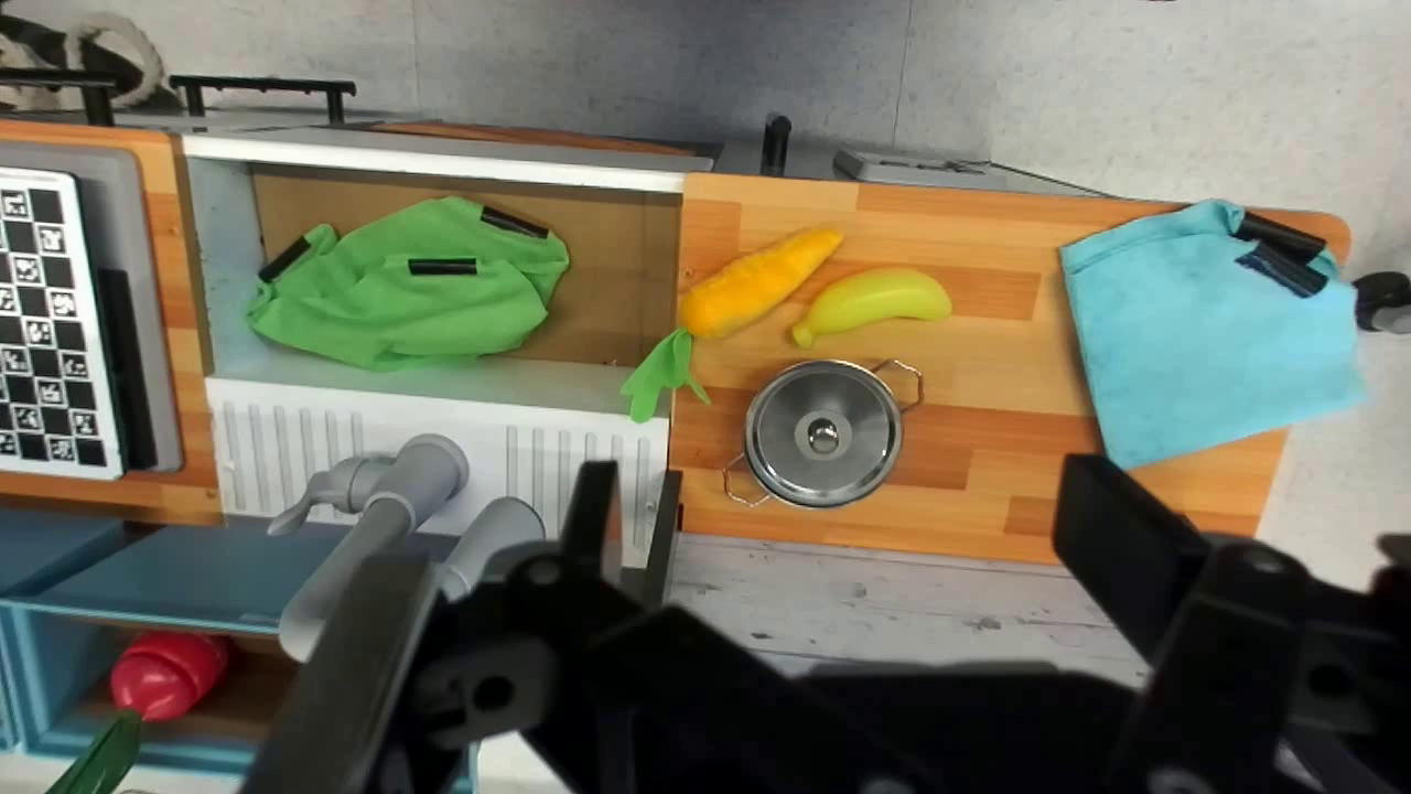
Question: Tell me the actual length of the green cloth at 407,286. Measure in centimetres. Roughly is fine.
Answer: 24

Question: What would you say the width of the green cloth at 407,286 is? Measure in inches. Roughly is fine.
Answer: 4

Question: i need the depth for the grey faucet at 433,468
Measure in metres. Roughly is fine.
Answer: 0.53

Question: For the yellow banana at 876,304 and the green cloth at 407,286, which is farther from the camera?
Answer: green cloth

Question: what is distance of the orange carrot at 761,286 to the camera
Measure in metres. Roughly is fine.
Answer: 0.48

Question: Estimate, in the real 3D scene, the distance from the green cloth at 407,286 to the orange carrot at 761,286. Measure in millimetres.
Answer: 276

